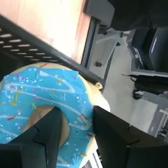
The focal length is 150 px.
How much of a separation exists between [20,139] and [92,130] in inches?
1.95

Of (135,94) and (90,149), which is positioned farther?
(135,94)

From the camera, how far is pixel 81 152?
0.093 meters

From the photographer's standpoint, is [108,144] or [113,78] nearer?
[108,144]

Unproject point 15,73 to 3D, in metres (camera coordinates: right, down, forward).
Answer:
(-0.046, -0.007, 0.096)

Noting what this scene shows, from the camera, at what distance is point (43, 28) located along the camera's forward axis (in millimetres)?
154

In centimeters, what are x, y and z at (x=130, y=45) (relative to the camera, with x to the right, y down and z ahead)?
(33.7, -28.4, 116.9)

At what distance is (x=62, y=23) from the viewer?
0.560 ft

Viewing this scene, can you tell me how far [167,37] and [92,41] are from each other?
3.658 feet

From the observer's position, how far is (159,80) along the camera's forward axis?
1.335 m

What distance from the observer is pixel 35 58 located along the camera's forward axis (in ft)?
0.428

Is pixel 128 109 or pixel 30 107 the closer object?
pixel 30 107

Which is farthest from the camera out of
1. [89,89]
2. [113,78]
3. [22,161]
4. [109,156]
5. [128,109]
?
[128,109]

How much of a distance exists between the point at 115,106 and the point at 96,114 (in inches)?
82.67

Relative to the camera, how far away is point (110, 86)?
1.885 meters

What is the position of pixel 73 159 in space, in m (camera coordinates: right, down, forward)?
(-0.007, 0.047, 0.093)

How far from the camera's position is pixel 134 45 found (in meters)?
1.142

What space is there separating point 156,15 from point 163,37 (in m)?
0.490

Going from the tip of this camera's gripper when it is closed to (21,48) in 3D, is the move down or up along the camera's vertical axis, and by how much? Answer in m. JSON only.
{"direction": "up", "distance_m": 0.047}

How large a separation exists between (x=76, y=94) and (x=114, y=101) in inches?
80.34

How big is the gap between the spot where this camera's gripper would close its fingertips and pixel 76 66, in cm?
4.0

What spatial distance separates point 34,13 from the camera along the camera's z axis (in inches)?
5.58

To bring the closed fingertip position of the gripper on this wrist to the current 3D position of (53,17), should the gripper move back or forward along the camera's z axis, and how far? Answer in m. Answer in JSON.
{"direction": "forward", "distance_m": 0.050}

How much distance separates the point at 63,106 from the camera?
9.4cm

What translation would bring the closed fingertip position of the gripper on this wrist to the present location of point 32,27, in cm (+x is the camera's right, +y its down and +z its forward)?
(-4.6, -7.6, 3.4)

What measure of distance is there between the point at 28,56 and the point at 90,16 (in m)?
0.113

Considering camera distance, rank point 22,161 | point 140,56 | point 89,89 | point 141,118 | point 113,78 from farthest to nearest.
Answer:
point 141,118, point 113,78, point 140,56, point 89,89, point 22,161
